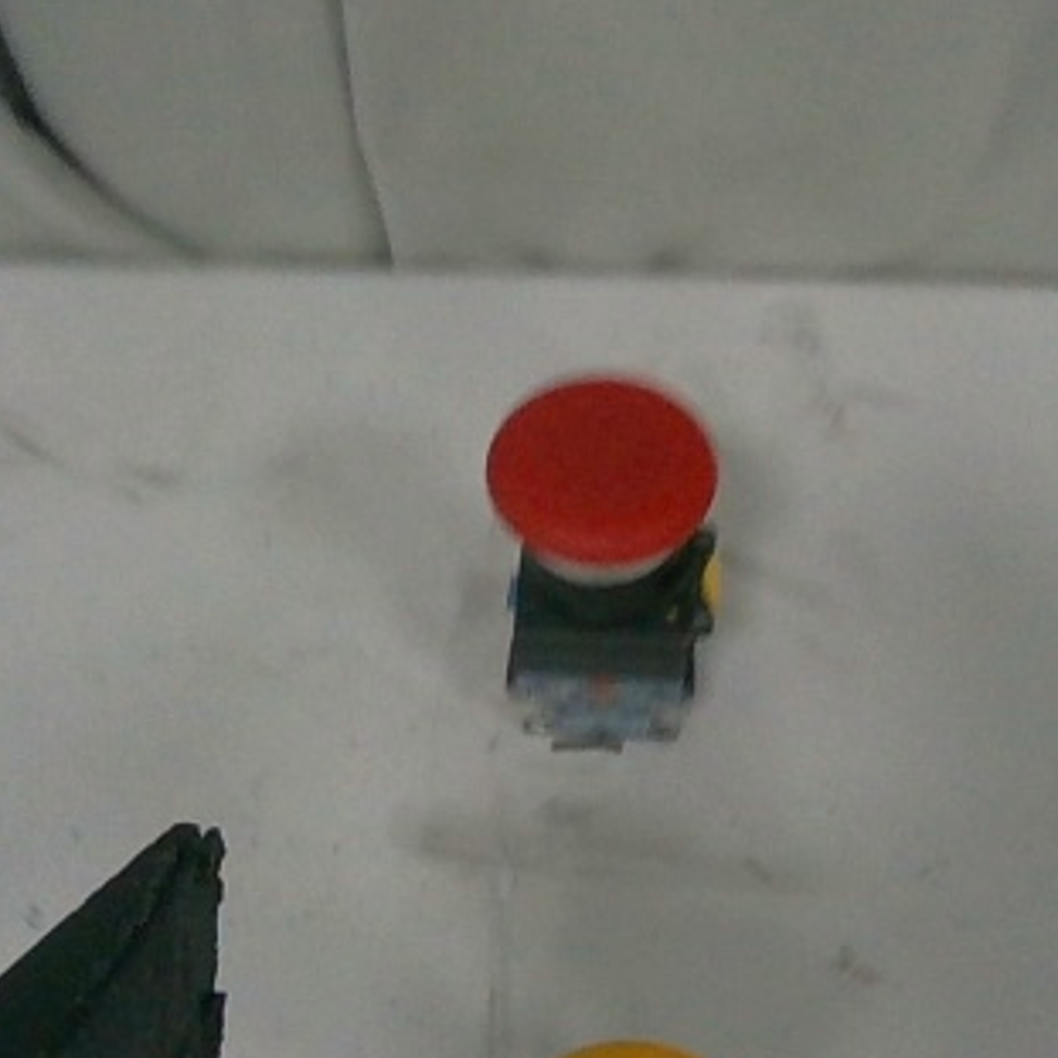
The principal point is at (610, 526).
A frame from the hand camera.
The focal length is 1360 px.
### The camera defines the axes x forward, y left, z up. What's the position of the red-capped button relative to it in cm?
[22.4, 0.2, 1.1]

